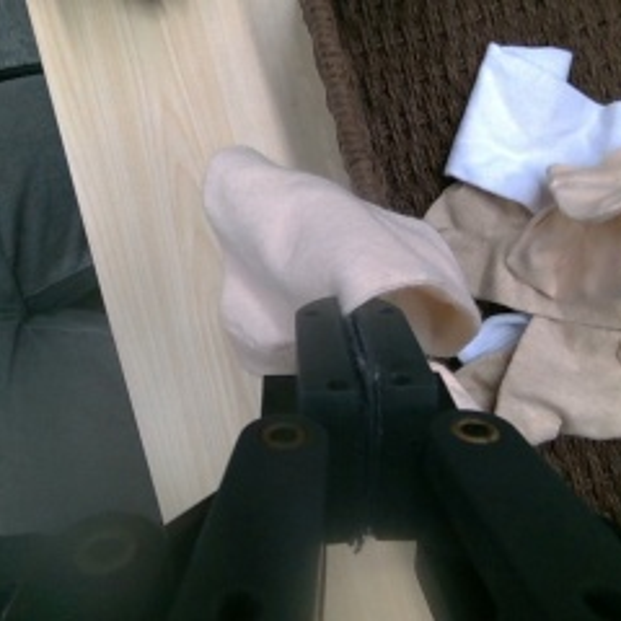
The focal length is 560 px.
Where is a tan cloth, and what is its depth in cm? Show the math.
Location: (601, 265)
Edge pixels: (554, 167), (608, 436)
Size in the image = √((608 - 554)² + (436 - 167)²) = 274 px
Actual size ≈ 14.5 cm
Distance from the camera = focal length × actual size / size in the image = 560 × 14.5 / 274 = 29.6 cm
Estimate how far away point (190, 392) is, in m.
0.356
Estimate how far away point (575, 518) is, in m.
0.057
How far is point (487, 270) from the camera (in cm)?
32.5
